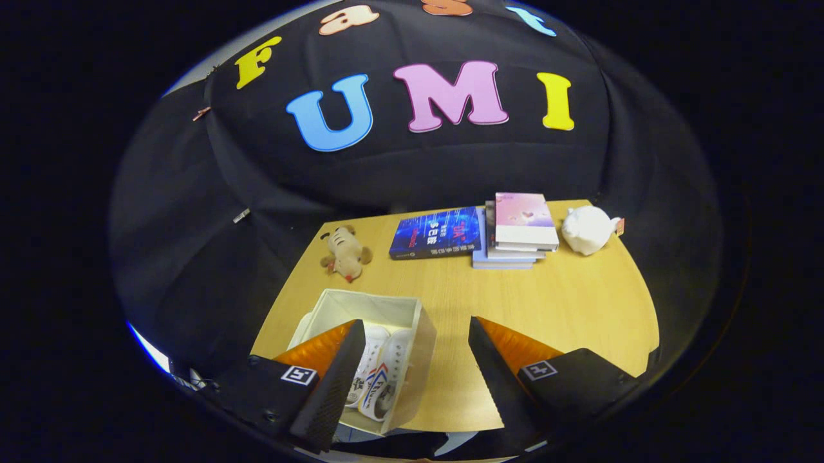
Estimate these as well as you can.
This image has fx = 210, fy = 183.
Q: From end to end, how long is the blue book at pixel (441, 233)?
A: 26.0 cm
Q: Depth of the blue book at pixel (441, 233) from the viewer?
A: 59.4 cm
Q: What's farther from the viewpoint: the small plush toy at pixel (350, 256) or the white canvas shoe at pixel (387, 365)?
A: the small plush toy
